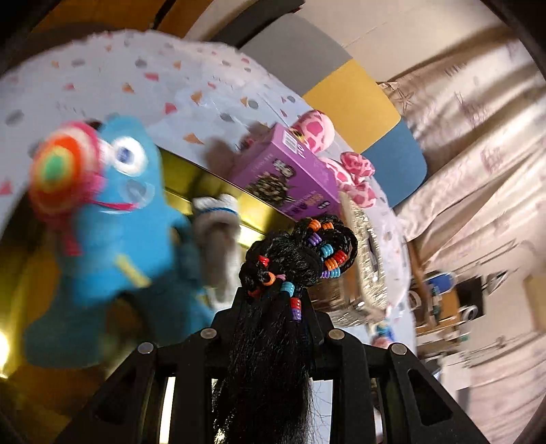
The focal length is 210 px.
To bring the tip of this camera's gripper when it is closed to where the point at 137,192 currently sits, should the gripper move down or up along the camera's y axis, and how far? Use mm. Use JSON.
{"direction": "up", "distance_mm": 64}

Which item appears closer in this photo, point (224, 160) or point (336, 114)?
point (224, 160)

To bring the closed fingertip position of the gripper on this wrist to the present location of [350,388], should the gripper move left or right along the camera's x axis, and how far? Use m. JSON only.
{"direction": "right", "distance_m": 0.024}

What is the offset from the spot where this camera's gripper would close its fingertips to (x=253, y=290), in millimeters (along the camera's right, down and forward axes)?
(-9, -8, -25)

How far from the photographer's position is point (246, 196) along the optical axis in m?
0.21

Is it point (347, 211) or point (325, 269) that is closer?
point (325, 269)

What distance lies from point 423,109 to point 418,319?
1888 millimetres

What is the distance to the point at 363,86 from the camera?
671 millimetres

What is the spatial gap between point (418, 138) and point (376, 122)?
36.0 centimetres

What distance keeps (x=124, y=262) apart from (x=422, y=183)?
124.0 centimetres

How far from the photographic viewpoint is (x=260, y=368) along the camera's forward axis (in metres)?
0.06

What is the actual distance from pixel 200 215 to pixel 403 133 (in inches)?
40.46

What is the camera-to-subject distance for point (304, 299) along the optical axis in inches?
4.10

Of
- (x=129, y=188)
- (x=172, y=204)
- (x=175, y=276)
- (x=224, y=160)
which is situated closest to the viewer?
(x=129, y=188)

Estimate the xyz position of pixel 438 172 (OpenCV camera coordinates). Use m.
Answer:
(0.891, -0.350, 0.808)

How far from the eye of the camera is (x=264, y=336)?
7.7 centimetres

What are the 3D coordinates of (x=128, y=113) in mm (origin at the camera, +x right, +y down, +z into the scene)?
(-195, -170, 198)

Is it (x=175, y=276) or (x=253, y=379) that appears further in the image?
(x=175, y=276)

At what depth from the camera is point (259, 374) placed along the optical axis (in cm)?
6.2

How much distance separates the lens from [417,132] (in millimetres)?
832

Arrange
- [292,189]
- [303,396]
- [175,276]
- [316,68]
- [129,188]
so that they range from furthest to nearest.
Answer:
[316,68]
[292,189]
[175,276]
[129,188]
[303,396]

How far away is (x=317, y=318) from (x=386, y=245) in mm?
630

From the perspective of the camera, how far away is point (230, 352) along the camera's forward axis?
70mm

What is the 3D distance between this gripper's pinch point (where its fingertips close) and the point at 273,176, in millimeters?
139

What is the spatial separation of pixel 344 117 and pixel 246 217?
2.622ft

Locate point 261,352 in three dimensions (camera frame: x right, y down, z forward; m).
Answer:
(-0.004, 0.042, 0.070)

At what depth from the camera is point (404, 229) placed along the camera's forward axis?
40.44 inches
